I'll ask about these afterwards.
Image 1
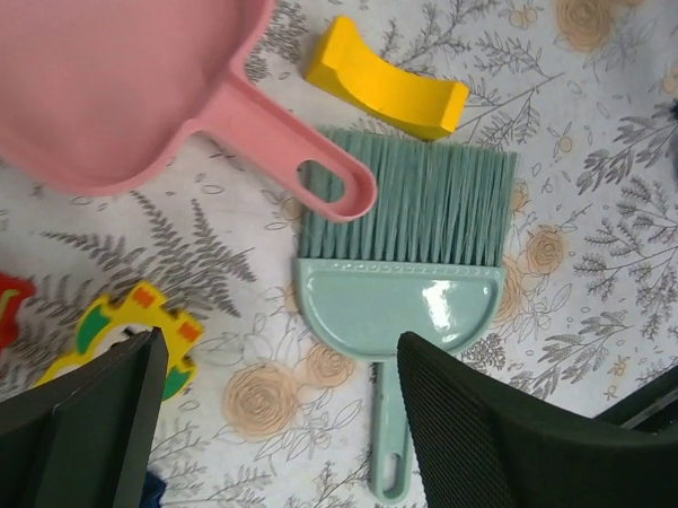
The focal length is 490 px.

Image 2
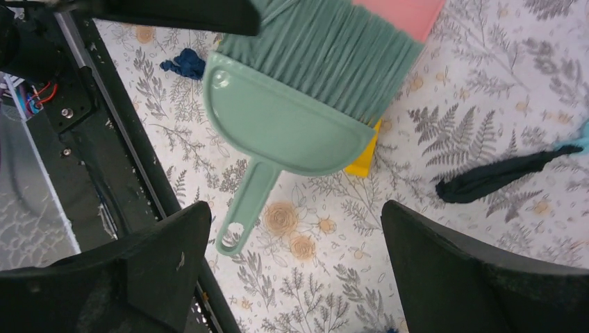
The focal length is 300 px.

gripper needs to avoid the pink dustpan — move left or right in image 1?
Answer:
right
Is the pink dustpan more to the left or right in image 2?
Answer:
right
